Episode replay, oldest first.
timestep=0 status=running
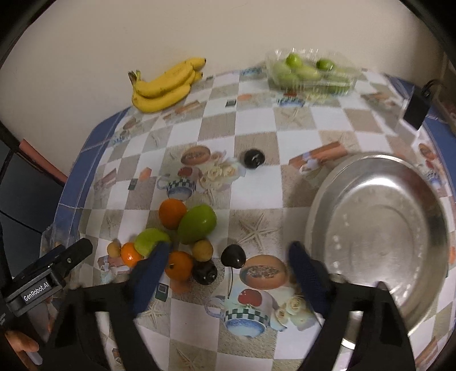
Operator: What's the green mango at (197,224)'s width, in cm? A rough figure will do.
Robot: 5
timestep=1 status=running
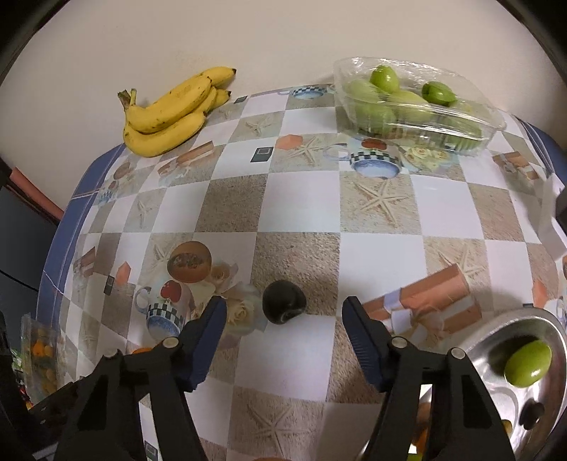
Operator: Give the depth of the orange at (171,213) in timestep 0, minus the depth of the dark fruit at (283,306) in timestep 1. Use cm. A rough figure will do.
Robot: 8
